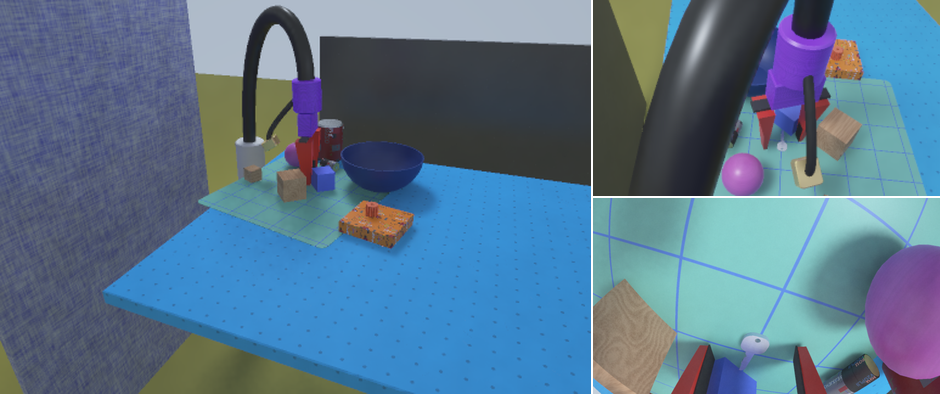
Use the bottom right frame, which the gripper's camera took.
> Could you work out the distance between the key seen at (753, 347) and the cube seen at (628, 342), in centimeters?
8.2
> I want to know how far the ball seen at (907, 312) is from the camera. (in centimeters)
4.4
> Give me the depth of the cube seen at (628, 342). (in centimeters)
7.3
